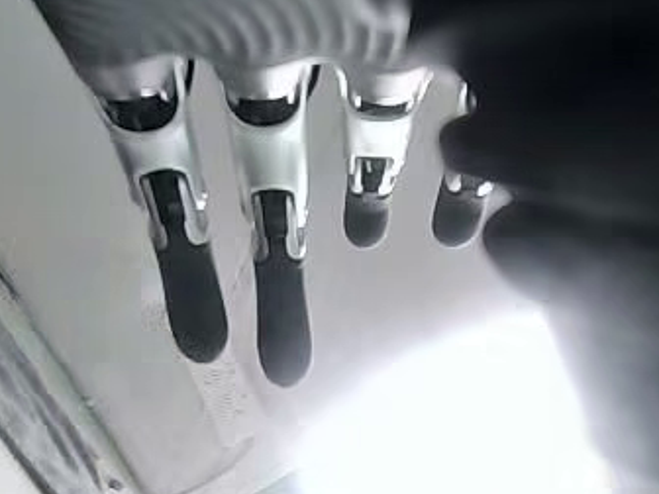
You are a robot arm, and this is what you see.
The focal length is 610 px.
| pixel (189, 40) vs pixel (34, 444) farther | Pixel (34, 444) |
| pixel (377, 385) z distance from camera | 97.9 cm |
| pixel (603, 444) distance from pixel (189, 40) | 9.9 cm |
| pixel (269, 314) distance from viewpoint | 14.8 cm |
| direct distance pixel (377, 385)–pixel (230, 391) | 24.8 cm |
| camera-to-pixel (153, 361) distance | 85.9 cm |
